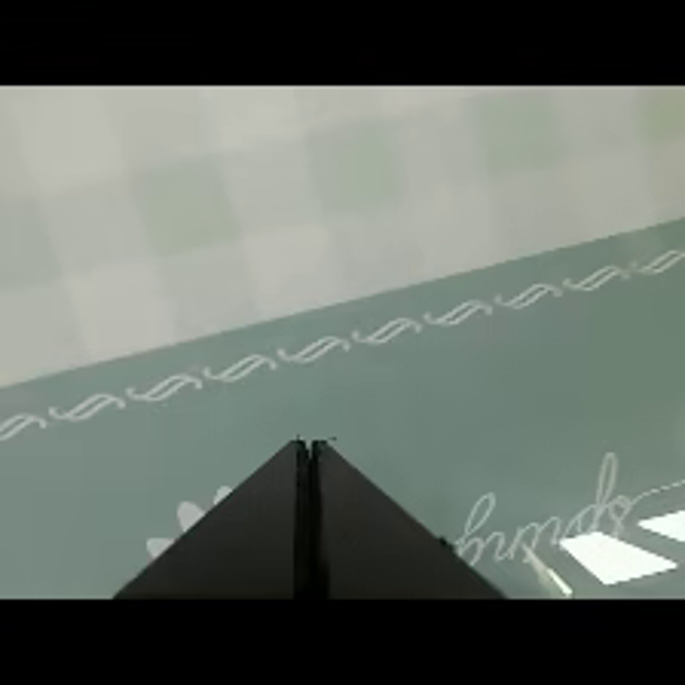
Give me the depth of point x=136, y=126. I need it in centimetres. The depth is 30.8 centimetres.
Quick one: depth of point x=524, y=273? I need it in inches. The camera is 13.4 inches from point x=524, y=273.
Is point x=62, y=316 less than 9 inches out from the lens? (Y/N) N
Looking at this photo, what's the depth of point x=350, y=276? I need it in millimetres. Close to 329 millimetres.
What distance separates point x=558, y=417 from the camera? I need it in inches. Looks like 13.8 inches.
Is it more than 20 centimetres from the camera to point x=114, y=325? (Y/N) Y
